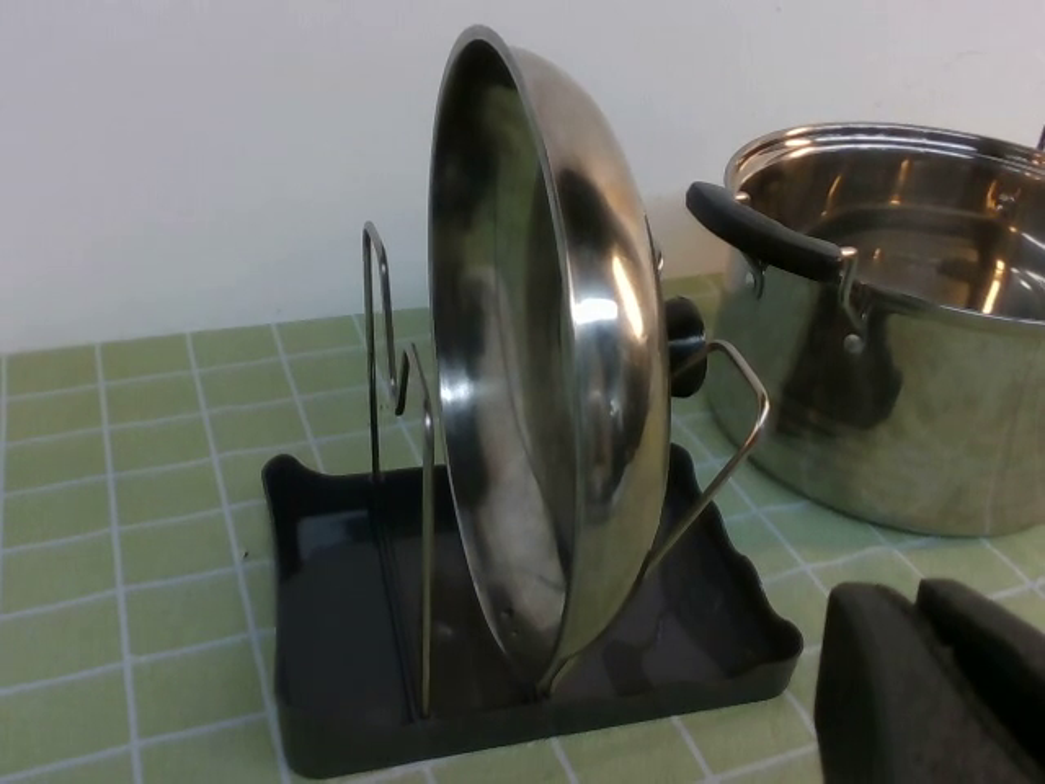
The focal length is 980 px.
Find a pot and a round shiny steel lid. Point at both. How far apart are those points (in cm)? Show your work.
Pot: pixel (884, 306), depth ≈ 42.4 cm
Round shiny steel lid: pixel (542, 253), depth ≈ 39.1 cm
Gap in the image plane ≈ 14.8 cm
Depth gap = 42.4 − 39.1 = 3.3 cm
Distance = √(gap in the image plane² + depth gap²) = √(14.8² + 3.3²) = 15.2 cm
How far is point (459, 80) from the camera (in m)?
0.361
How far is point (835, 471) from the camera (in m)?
0.492
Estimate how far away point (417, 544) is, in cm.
46.7
